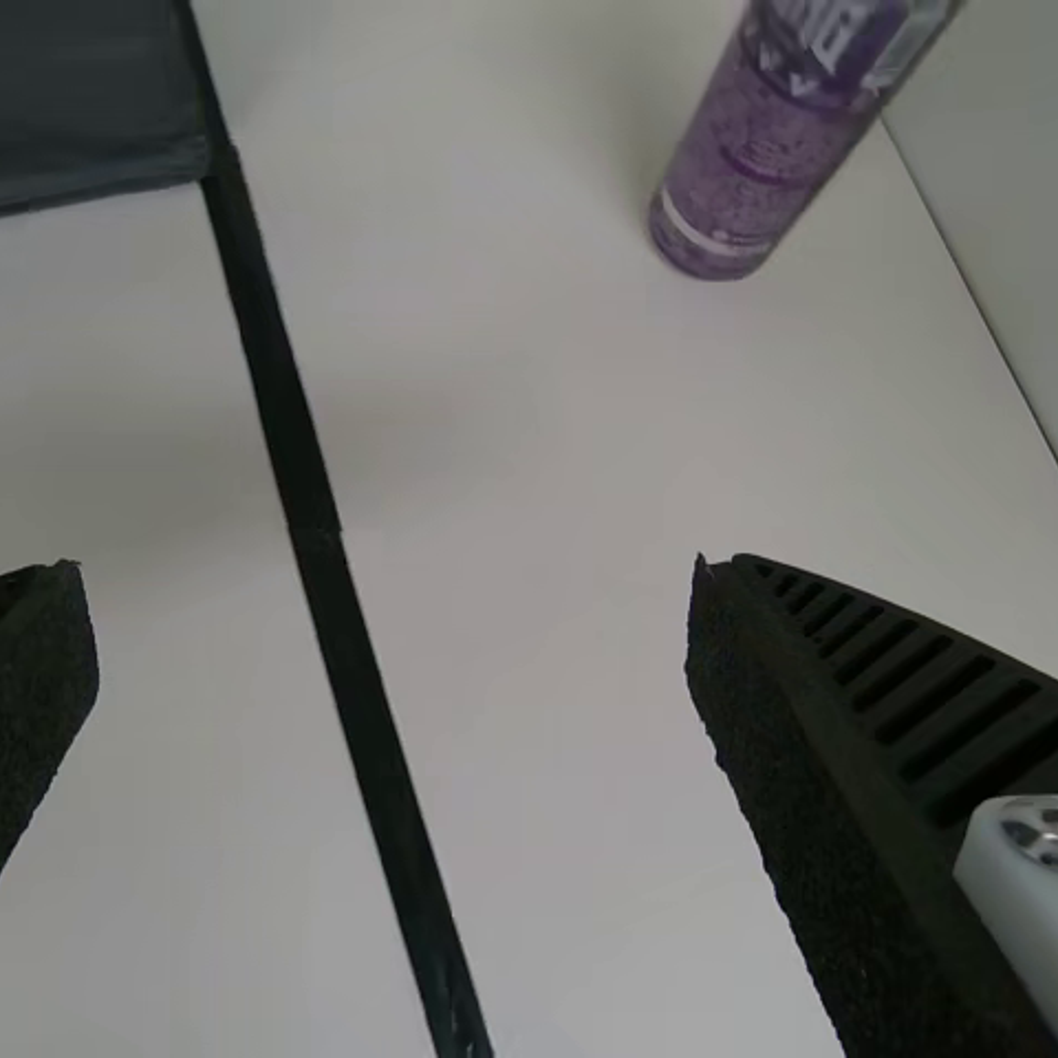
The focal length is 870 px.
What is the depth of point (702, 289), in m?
0.37
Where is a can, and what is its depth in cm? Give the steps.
Pixel: (772, 157)
Edges: (720, 58), (848, 156)
Apparent span = √((848 - 720)² + (156 - 58)²) = 161 px
Actual span ≈ 5.8 cm
Depth = focal length · actual span / apparent span = 870 · 5.8 / 161 = 31.3 cm
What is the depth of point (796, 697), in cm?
8.6
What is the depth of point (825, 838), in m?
0.08
